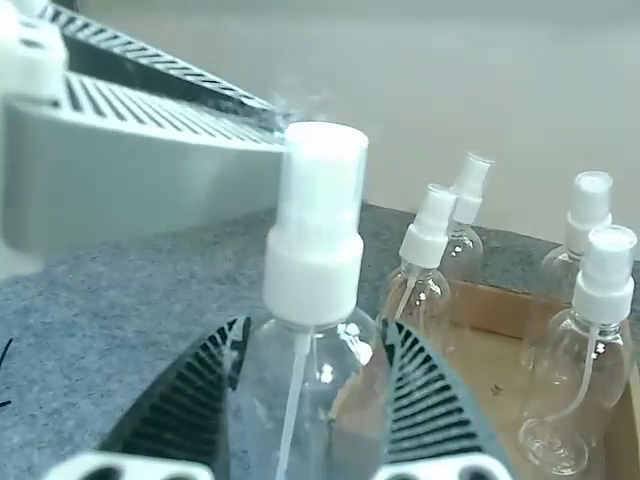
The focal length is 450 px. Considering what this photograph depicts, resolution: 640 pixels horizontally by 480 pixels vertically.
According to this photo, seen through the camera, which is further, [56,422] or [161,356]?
[161,356]

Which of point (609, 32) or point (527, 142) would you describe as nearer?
point (609, 32)

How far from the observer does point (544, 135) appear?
42.1 centimetres

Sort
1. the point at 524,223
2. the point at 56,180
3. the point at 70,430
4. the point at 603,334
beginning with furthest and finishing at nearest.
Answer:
the point at 524,223, the point at 70,430, the point at 603,334, the point at 56,180

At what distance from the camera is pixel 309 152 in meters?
0.09

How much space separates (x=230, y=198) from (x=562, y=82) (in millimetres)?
399

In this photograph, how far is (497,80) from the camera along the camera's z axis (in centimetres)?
42.0

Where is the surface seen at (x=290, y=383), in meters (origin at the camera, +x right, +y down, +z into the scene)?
(-0.010, 0.033, 0.105)

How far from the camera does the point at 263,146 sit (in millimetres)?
94

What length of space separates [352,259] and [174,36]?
58.5 centimetres

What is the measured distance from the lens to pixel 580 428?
253 millimetres

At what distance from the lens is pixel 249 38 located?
20.72 inches

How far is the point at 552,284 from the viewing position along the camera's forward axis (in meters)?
0.28

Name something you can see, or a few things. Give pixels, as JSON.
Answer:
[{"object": "clear bottle", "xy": [311, 391]}]

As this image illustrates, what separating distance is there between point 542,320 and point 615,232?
0.436 ft

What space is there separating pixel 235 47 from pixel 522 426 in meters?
0.49

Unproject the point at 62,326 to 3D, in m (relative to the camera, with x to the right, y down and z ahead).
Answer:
(-0.220, 0.070, 0.370)

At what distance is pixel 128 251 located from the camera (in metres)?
0.47
